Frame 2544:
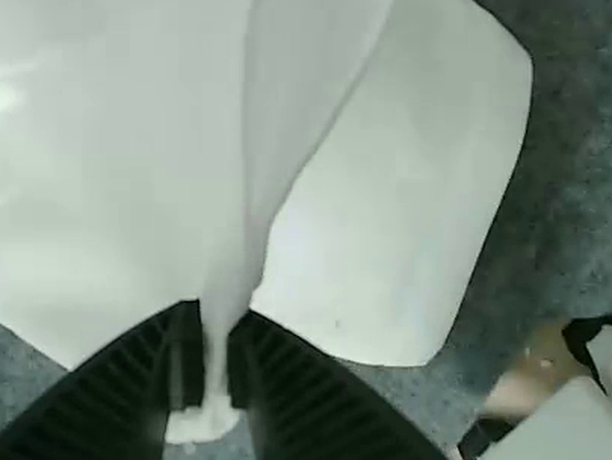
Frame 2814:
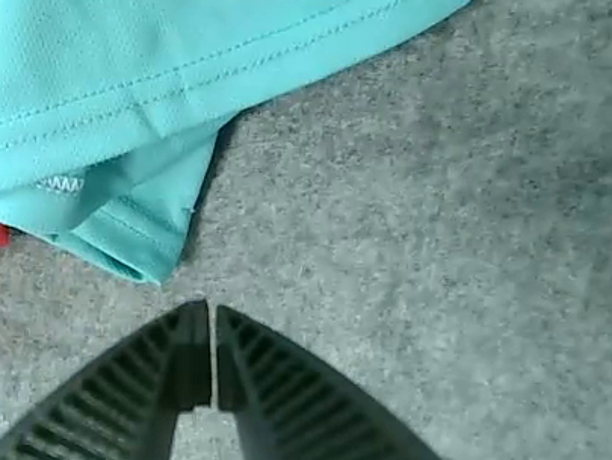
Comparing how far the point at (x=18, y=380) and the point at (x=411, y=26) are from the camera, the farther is the point at (x=18, y=380).
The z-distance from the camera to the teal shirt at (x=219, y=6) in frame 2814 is 174 millimetres.
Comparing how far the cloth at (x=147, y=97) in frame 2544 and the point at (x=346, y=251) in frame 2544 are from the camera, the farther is the point at (x=346, y=251) in frame 2544.
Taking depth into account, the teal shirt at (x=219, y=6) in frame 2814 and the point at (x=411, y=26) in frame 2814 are 53 millimetres apart.
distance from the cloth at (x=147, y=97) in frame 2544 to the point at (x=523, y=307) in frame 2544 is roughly 133 millimetres
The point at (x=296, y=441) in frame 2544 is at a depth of 97 millimetres.
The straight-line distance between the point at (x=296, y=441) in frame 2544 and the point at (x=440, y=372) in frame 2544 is 142 millimetres.
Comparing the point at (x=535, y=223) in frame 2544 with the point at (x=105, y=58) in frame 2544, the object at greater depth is the point at (x=535, y=223) in frame 2544.
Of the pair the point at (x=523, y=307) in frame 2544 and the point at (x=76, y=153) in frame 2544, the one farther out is the point at (x=523, y=307) in frame 2544.
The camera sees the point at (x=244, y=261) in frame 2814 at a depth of 227 millimetres.
